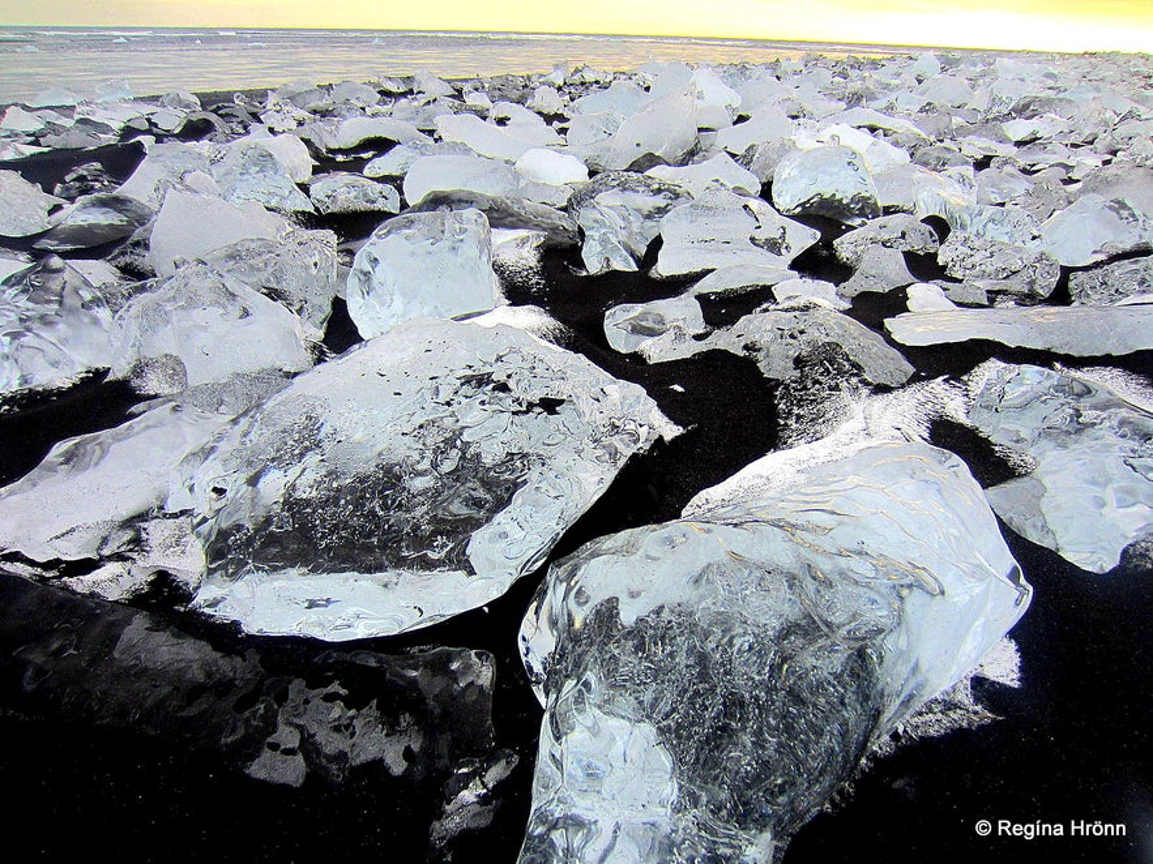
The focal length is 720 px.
Prompt: The clear ice chunk located at (x=408, y=480) is how far from the camera, in millimeters? No need to be exact.
Response: 991 millimeters

